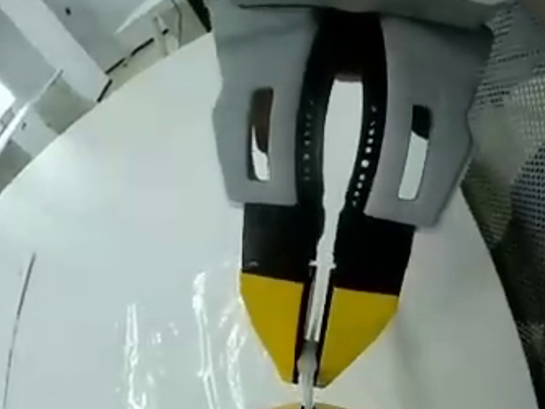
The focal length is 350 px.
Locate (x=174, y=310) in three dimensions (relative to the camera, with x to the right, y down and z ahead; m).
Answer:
(-0.082, 0.085, 0.269)

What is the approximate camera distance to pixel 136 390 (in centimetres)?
23.8

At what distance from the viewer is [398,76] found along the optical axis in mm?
88

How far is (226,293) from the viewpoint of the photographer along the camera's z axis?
25.4 centimetres

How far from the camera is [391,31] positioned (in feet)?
0.274

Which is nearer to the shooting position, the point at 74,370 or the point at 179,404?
the point at 179,404

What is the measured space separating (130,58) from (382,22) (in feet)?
16.993

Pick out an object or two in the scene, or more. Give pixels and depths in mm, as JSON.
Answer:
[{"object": "bag", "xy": [166, 357], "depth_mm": 244}, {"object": "white table", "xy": [82, 341], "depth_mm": 304}]

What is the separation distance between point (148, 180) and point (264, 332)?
342 millimetres

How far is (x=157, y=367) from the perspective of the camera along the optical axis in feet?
0.794

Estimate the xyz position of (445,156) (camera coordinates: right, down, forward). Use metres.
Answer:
(0.049, -0.015, 0.090)

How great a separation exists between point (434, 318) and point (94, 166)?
1.868 ft

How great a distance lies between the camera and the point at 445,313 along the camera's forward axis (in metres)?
0.173

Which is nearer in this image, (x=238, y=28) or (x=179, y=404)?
(x=238, y=28)

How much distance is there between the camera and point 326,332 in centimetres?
11.0

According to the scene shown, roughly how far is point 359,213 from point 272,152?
3.1cm

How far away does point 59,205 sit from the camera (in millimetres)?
540

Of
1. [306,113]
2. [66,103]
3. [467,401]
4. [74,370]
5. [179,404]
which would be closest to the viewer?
[306,113]
